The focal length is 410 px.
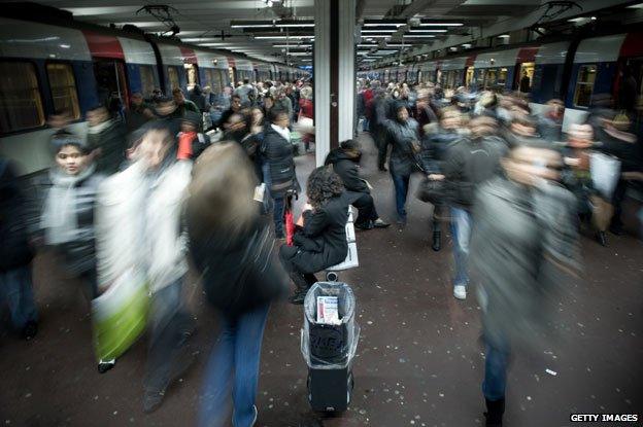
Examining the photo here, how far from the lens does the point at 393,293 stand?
4.19 meters

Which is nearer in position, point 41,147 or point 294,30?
point 41,147

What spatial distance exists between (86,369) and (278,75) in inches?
1335

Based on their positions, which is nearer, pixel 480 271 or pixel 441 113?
pixel 480 271

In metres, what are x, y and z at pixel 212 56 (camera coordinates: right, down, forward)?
(-4.44, -6.44, 16.78)

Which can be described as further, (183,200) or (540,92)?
(540,92)

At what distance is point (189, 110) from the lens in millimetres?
7484

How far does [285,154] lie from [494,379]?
328cm

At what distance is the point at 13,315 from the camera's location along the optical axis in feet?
11.4

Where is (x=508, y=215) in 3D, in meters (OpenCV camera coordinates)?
(0.94, 0.01, 2.06)

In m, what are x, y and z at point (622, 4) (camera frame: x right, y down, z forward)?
(7.97, -5.53, 10.87)

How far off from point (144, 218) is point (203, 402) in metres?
1.32

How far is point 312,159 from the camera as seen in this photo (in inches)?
411

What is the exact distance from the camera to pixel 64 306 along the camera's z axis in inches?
159

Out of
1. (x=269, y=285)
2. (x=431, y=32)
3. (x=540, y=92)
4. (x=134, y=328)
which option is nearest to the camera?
(x=269, y=285)

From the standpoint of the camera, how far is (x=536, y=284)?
208 centimetres

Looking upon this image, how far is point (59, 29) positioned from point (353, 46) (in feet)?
17.9

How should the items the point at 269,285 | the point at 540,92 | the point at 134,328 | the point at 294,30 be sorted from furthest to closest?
the point at 294,30 > the point at 540,92 > the point at 134,328 > the point at 269,285

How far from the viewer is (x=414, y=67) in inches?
939

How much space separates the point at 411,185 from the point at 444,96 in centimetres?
403

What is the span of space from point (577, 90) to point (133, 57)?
34.9ft

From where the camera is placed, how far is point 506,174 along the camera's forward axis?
2.27 metres

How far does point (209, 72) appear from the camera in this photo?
16.4m
